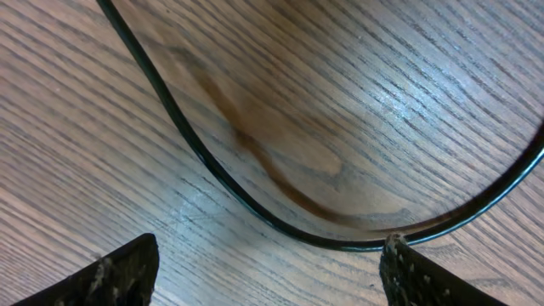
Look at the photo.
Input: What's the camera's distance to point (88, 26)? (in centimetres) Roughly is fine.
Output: about 12 cm
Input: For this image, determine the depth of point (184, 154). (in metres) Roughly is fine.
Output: about 0.13 m
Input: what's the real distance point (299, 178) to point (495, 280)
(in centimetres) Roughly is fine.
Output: about 11 cm
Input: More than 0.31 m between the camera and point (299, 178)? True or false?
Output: false
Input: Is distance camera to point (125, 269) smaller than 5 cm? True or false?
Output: false
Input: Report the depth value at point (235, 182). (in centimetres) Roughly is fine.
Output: about 13 cm
